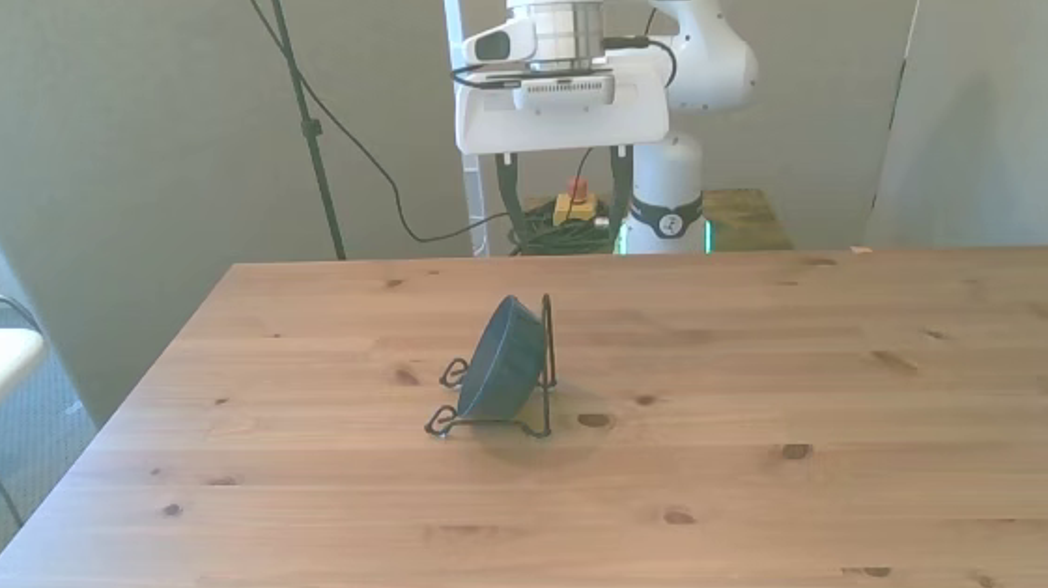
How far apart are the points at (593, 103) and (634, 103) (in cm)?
3.8
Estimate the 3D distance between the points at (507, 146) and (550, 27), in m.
0.114
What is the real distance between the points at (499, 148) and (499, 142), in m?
0.006
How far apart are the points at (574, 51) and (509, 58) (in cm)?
5.8
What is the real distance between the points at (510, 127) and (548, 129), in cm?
3.4
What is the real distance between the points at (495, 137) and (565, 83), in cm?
8.0
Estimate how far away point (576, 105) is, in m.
0.670
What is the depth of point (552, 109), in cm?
67.0
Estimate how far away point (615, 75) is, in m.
0.661
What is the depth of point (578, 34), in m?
0.628
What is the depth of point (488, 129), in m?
0.675
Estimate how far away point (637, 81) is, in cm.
66.4
